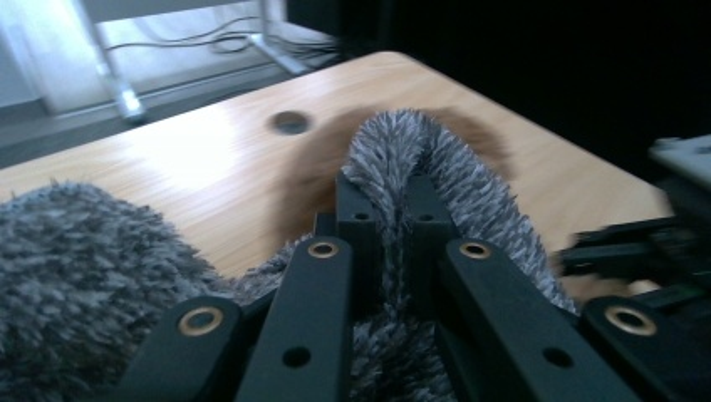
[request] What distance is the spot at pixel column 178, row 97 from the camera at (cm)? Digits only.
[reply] 154.2
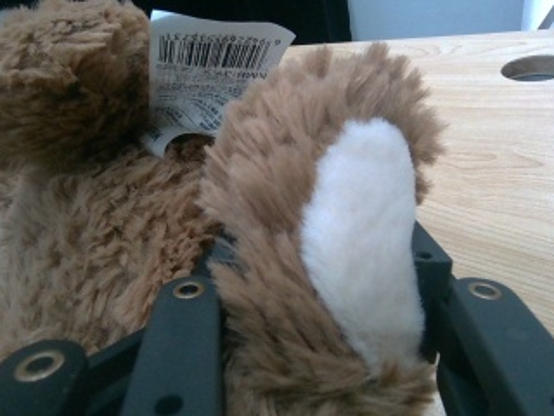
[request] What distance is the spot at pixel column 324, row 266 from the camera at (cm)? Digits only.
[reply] 7.6
